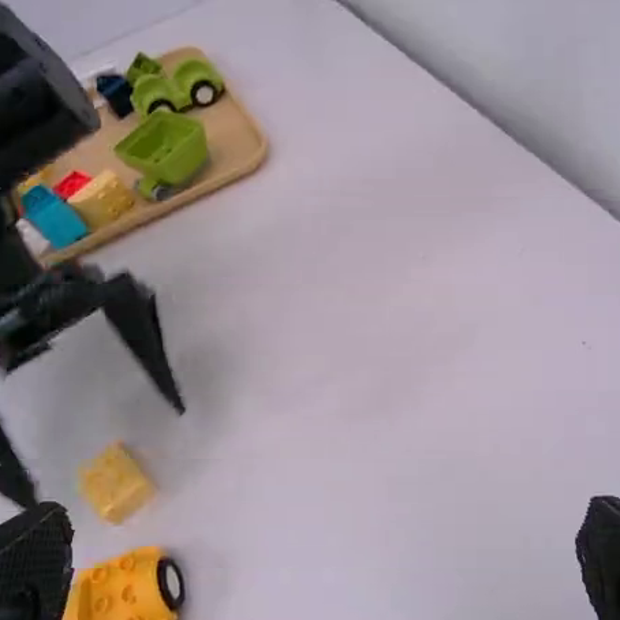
Operator: Which way should a virtual pan shift the view, left or right, so that the yellow vehicle at column 124, row 601 drifts toward the centre? Answer in JSON.
Robot: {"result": "left"}
Operator: Of the gripper's left or right sides in the wrist camera view, which one has the yellow vehicle at column 124, row 601? Answer in JSON.
Robot: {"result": "left"}
